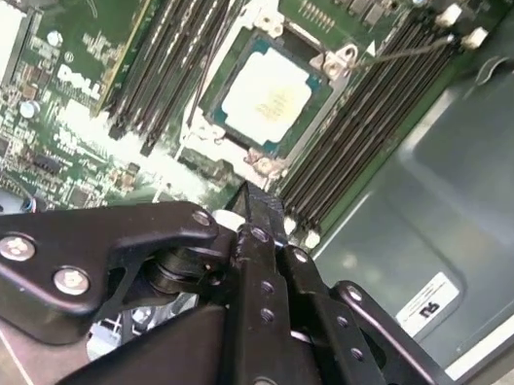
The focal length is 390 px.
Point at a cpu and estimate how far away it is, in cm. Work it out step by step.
Position in the image: (269, 94)
Opposite edges: (244, 133), (289, 61)
Apparent span = √((289 - 244)² + (133 - 61)²) = 85 px
Actual span ≈ 4.9 cm
Depth = focal length × actual span / apparent span = 390 × 4.9 / 85 = 22.5 cm
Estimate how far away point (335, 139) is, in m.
0.250
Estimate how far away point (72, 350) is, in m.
0.071
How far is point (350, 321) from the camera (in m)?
0.100
